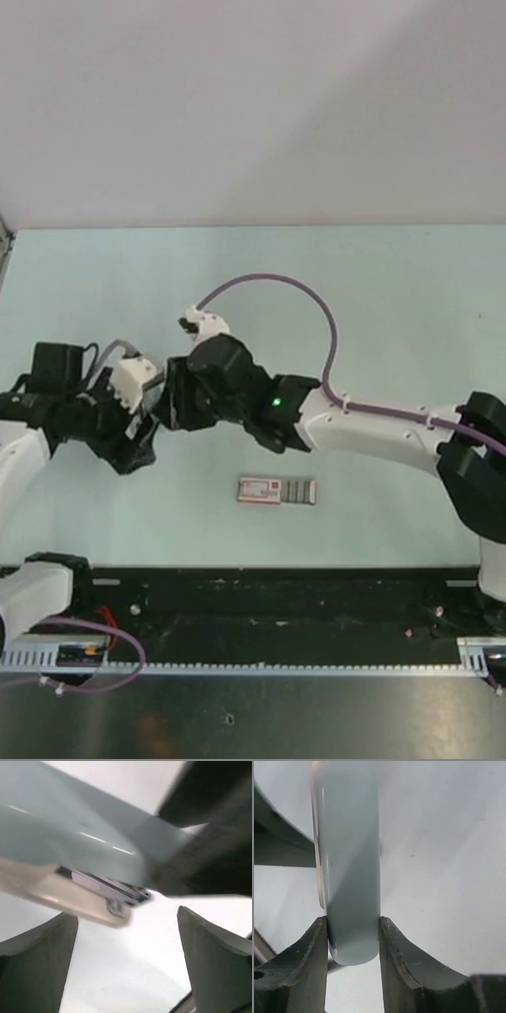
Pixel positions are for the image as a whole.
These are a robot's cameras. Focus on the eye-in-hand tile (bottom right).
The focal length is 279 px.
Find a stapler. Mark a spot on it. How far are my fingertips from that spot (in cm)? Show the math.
Where the fingertips would meet: pixel (352, 919), depth ≈ 14.9 cm
Stapler: pixel (350, 855), depth ≈ 12.5 cm
Ahead = object depth - fingertip depth = 12.5 - 14.9 = -2.4 cm
Right of the fingertips ≈ -0.1 cm
Down from the fingertips ≈ -3.1 cm
Straight-line distance = √(ahead² + right² + down²) = √((-2.4)² + (-0.1)² + (-3.1)²) = 3.9 cm
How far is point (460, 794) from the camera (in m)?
0.254
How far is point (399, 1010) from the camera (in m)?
0.069
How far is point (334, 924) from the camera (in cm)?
13.4
